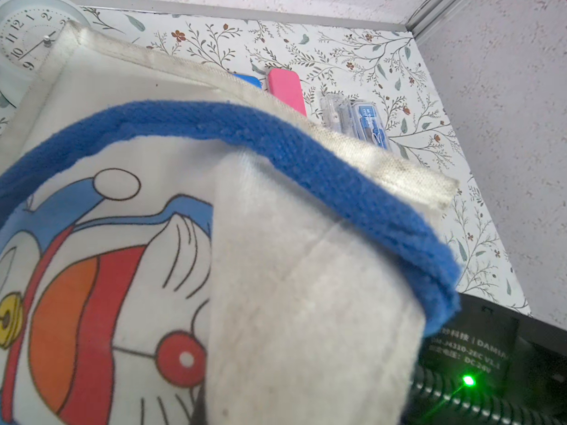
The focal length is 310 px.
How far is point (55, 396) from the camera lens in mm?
97

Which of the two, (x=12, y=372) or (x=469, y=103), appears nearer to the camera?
(x=12, y=372)

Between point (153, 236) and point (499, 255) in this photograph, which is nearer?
point (153, 236)

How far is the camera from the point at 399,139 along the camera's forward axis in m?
0.56

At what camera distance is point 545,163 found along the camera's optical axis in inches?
24.38

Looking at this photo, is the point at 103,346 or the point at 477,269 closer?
the point at 103,346

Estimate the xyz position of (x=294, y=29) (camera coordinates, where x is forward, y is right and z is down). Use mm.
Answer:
(523, 12, -280)

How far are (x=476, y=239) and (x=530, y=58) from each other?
0.991ft

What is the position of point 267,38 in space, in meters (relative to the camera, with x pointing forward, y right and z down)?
(0.487, -0.029, -0.251)

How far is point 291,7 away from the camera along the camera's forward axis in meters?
0.55

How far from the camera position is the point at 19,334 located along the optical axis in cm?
10.3

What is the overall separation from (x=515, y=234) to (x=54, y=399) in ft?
2.48

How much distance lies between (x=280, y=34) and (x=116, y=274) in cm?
48.9

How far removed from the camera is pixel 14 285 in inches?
4.39

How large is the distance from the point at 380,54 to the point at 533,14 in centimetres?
23.9

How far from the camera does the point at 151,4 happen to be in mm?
413

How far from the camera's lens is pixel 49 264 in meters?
0.11
